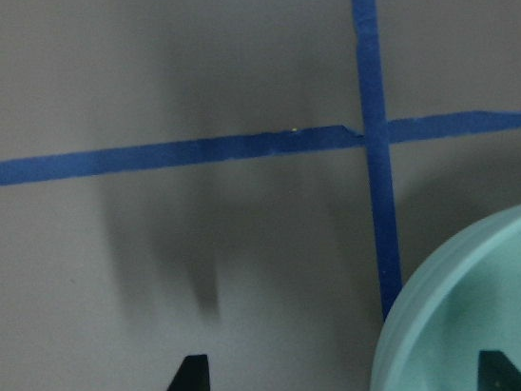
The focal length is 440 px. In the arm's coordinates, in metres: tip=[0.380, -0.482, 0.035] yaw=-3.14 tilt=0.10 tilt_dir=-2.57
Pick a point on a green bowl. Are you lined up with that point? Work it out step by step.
Green bowl: at (516, 285)
Spot straight below the gripper: (329, 332)
Error right in the picture ≈ 0.077 m
Error up in the picture ≈ 0.022 m
Picture right, in the arm's axes = (cos(yaw), sin(yaw)) = (cos(-3.14), sin(-3.14)) = (-1.000, -0.002)
Picture up, in the arm's axes = (-sin(yaw), cos(yaw)) = (0.002, -1.000)
Move = error right · picture right + error up · picture up = 0.077 · (-1.000, -0.002) + 0.022 · (0.002, -1.000) = (-0.077, -0.022) m
Target = tip + move = (0.380, -0.482) + (-0.077, -0.022) = (0.303, -0.504) m
Length of the move = √((-0.077)² + (-0.022)²) = 0.080 m
Lined up (within 0.02 m)? 0.080 ≥ 0.02, so no
